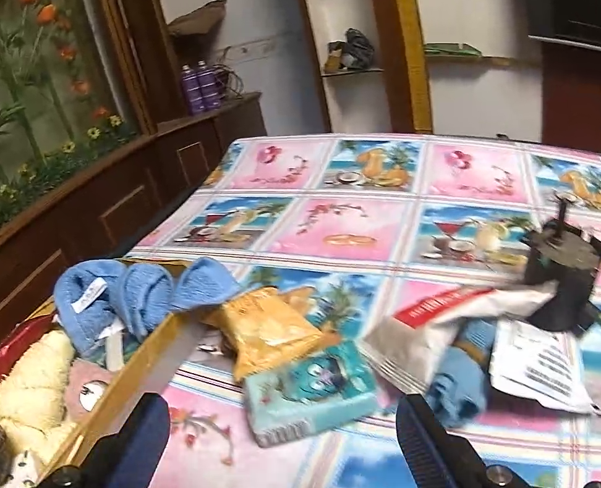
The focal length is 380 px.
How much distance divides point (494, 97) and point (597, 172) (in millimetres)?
1095

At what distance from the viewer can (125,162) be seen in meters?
1.21

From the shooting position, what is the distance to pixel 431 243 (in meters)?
0.35

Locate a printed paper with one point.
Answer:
(540, 367)

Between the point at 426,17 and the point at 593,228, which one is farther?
the point at 426,17

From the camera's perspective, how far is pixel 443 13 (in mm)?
1218

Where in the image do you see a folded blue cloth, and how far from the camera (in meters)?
[456,387], 0.176 meters

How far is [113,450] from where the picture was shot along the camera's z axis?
0.07 metres

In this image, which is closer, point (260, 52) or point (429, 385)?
point (429, 385)

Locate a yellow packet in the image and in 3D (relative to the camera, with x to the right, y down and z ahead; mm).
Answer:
(268, 330), at (-22, 58, 249)

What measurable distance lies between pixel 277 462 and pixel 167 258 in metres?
0.28

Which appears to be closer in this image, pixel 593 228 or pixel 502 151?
pixel 593 228

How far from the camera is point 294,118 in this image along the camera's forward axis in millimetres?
1719

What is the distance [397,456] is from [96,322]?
0.25 meters

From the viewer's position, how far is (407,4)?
3.916ft

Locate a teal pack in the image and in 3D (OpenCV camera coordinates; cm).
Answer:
(312, 391), at (0.7, 8.4, 20.6)

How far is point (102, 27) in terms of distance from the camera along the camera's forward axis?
108.7cm

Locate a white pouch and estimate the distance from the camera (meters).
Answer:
(436, 324), 0.203 meters

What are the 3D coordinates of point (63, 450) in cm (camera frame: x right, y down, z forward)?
(-12.8, 10.7, 15.3)

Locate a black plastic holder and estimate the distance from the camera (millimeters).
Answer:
[564,275], 202 millimeters

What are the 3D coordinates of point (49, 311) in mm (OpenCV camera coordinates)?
(-252, 59, 319)

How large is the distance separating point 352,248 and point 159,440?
0.937ft

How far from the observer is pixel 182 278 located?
0.28 metres
